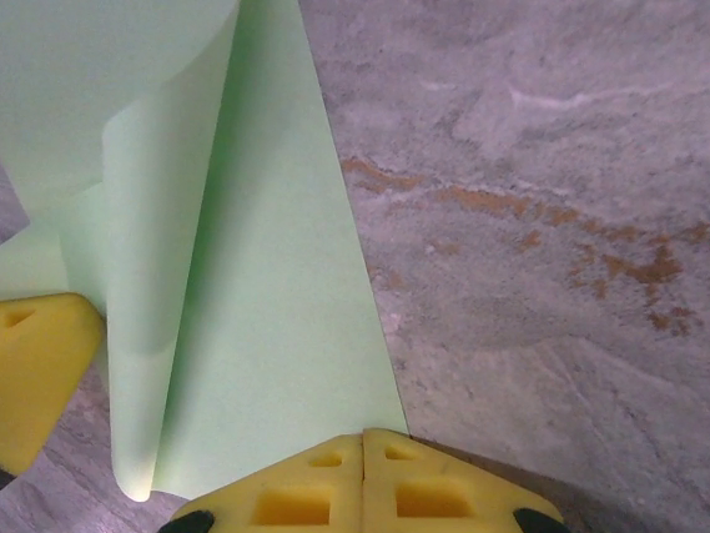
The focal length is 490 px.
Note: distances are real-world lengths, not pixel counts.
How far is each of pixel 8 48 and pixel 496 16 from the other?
0.367 ft

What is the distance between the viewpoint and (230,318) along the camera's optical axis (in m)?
0.098

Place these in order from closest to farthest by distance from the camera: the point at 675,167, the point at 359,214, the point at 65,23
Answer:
the point at 675,167 → the point at 359,214 → the point at 65,23

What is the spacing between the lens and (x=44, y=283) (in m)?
0.114

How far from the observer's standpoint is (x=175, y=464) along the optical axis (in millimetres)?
132

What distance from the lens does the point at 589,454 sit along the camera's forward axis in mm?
71

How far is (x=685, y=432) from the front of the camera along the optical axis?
0.205 feet

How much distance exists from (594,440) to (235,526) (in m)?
0.051

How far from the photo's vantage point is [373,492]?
0.068 metres

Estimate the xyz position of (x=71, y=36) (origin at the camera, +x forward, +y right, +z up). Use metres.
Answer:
(0.099, -0.057, 0.047)

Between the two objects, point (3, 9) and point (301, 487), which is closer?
point (301, 487)

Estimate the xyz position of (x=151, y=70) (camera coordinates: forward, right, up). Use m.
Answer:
(0.090, -0.037, 0.036)

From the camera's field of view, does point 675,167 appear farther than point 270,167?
No

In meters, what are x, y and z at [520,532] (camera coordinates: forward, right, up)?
(0.058, 0.020, -0.032)

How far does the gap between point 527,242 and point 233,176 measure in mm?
50

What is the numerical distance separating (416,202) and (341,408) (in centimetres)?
4.4

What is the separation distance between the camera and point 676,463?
0.064 meters

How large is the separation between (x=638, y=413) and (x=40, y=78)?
133 millimetres

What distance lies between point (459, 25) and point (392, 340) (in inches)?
1.90

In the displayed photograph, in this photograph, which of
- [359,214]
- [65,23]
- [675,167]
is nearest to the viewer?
[675,167]

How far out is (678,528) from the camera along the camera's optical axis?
0.067 m

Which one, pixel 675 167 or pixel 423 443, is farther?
pixel 423 443

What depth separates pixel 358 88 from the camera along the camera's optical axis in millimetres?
70
